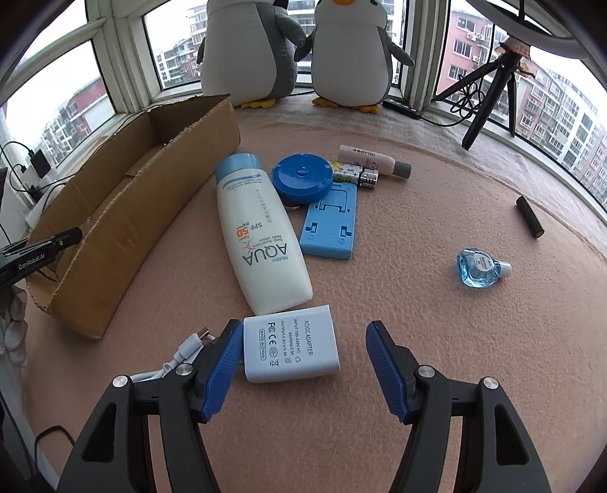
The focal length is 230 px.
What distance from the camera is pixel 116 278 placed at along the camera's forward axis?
13.5cm

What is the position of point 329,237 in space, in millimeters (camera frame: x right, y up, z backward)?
(17, 18, -161)

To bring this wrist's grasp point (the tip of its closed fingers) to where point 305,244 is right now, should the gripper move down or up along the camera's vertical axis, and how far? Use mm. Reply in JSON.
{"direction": "up", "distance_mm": 49}

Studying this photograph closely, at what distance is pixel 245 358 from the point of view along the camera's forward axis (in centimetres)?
10.6

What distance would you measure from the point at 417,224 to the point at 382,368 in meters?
0.132

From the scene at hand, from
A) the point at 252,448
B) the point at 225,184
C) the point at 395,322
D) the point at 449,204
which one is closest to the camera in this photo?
the point at 252,448

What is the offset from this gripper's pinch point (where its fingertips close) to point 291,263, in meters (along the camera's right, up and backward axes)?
(-0.009, 0.037, -0.008)

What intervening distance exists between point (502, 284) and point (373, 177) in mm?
147

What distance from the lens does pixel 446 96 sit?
0.273 meters

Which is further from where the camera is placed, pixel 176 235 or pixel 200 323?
pixel 176 235

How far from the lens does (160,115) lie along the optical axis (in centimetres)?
23.2

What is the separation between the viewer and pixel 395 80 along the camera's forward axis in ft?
1.036

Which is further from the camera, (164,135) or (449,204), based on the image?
(164,135)

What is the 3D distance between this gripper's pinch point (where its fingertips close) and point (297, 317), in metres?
0.017

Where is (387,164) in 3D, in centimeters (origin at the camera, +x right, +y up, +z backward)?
(7.7, 9.3, -19.5)

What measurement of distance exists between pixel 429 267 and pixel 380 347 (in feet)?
0.307

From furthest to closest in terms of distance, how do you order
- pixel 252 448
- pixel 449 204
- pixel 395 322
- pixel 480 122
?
pixel 480 122 → pixel 449 204 → pixel 395 322 → pixel 252 448

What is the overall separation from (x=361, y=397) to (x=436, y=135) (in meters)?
0.347

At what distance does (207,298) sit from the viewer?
0.486 feet

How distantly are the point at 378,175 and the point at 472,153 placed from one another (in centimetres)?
20.3

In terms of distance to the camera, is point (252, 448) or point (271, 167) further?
point (271, 167)

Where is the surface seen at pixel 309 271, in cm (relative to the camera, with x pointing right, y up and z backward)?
(0.3, -0.5, -15.7)

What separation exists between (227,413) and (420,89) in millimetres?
469

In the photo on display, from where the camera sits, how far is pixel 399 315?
5.43 inches

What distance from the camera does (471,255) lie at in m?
0.139

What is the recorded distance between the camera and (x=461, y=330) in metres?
0.128

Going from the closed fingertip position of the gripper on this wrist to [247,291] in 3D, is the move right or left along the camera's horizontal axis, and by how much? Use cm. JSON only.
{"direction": "left", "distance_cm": 3.4}
